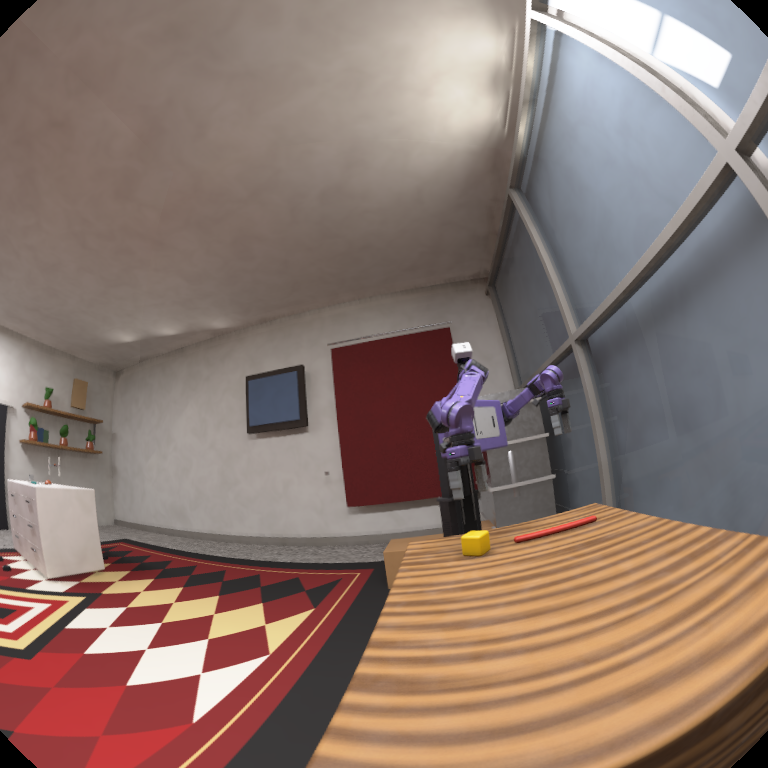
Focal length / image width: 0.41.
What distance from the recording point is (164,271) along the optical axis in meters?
3.08

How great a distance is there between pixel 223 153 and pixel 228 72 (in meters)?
0.78

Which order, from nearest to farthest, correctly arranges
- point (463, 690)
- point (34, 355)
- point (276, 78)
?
point (463, 690)
point (276, 78)
point (34, 355)

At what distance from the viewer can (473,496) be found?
4.873 ft

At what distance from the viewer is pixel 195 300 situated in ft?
12.67

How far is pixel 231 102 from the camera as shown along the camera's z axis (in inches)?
56.54

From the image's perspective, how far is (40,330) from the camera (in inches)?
121.37

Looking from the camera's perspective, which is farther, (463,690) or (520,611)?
(520,611)

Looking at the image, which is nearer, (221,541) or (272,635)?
(272,635)

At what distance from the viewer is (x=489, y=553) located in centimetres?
69.7

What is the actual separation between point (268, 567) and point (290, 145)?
161.10 inches

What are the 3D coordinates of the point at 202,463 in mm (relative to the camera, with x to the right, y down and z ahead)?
(-3042, 1333, 4504)

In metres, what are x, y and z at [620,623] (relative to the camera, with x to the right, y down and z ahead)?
(0.308, 0.312, 0.235)

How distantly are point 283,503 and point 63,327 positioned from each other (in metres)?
5.02

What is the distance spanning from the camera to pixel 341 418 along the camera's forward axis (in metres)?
4.12

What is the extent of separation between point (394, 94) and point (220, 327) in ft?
14.52

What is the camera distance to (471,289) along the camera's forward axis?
4.41 meters

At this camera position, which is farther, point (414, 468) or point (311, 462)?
point (311, 462)

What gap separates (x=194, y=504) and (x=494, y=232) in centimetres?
613.5

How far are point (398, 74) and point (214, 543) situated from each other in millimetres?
6025

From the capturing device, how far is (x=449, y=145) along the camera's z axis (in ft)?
7.10

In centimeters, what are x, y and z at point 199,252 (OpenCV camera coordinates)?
(-215.4, -153.5, 297.6)

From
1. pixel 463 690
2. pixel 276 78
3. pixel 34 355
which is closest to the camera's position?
pixel 463 690
